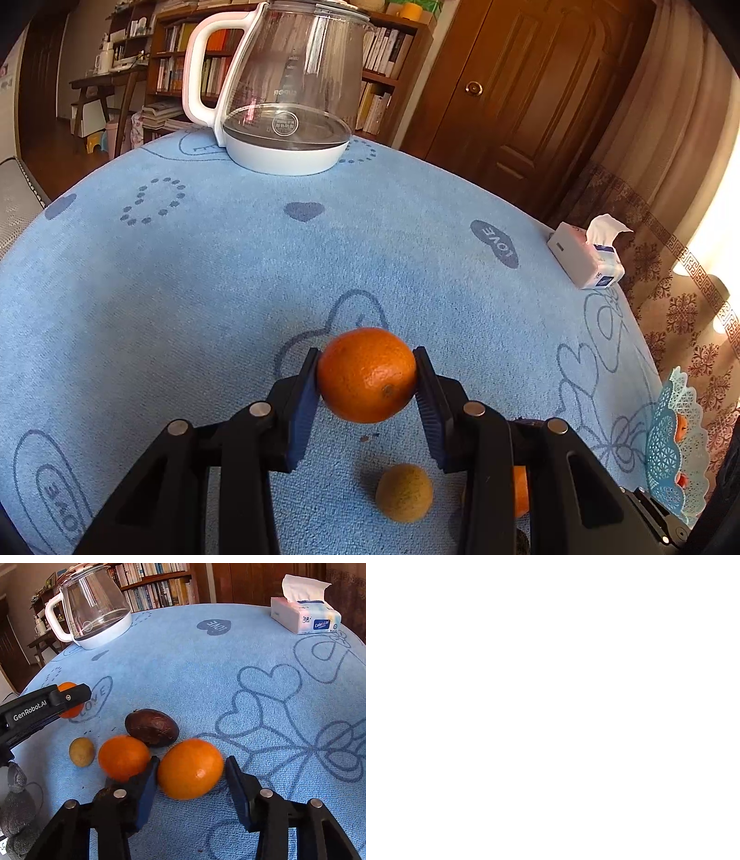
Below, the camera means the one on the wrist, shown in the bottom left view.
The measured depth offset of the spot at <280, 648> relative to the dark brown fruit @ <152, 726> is 0.08 metres.
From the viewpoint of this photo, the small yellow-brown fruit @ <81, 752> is 0.14 metres away.
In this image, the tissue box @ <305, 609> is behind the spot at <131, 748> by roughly 0.08 metres.
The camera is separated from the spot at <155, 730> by 0.12 metres.
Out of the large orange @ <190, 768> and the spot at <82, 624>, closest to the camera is the large orange @ <190, 768>.
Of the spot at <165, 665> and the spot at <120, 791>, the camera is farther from the spot at <165, 665>.
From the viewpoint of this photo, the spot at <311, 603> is 0.20 metres away.
